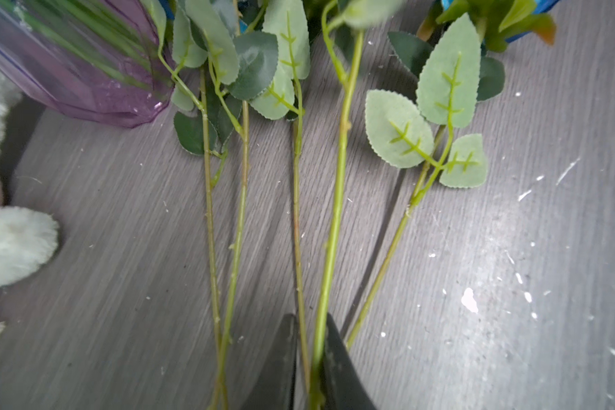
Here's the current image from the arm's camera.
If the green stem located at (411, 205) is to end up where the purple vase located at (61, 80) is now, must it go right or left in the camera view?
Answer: Left
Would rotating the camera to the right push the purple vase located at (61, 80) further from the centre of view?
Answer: Yes
